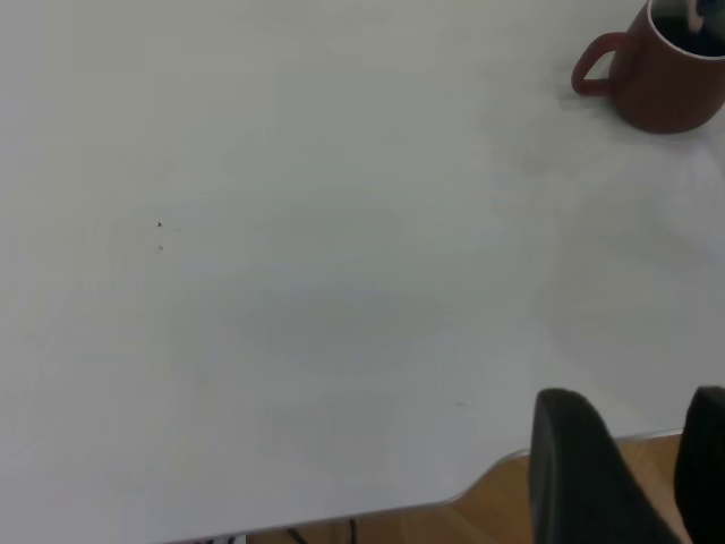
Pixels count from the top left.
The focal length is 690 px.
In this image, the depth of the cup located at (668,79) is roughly 52.0cm.
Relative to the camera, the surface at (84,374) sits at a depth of 48.9cm.
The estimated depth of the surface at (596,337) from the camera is 49.8cm.
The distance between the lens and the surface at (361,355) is 49.3cm.
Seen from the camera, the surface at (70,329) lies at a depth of 50.4cm.
